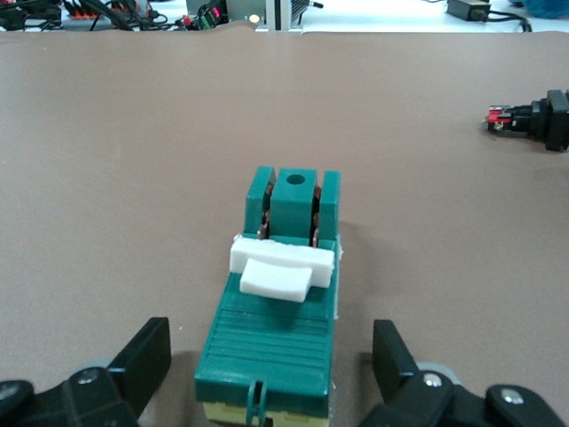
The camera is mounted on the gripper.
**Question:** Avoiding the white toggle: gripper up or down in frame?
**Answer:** Down

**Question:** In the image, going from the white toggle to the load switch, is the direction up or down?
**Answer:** Down

